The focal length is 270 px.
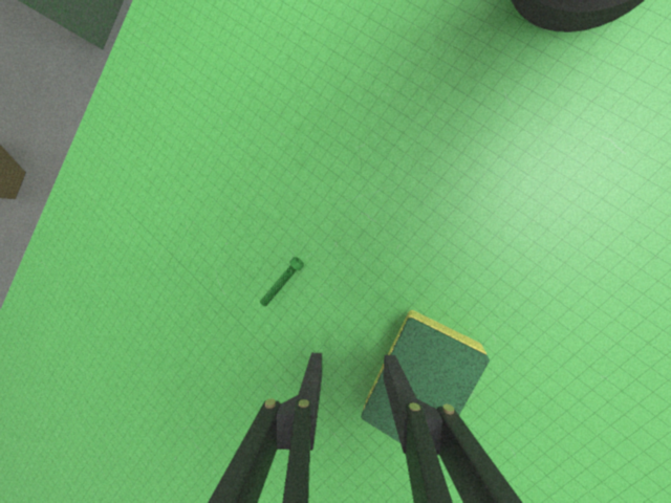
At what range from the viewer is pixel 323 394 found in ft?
0.802

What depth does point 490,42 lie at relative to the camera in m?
0.193

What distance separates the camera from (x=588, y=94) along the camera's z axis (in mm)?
178

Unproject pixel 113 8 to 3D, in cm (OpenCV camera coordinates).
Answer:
(-118.8, -130.0, 147.1)

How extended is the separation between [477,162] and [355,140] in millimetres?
94

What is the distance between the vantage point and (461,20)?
0.648ft

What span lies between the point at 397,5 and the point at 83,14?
2056mm

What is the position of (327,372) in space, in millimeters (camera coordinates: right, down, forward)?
(-7, 107, 242)

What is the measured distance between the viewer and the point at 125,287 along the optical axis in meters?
0.312

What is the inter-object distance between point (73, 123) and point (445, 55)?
2.282 metres

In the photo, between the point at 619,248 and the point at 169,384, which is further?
the point at 169,384

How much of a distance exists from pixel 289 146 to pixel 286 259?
0.101 metres

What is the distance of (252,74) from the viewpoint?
9.86 inches

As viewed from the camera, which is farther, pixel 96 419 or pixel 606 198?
pixel 96 419

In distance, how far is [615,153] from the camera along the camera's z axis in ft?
0.574

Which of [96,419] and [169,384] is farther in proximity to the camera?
[96,419]

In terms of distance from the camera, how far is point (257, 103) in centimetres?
25.0
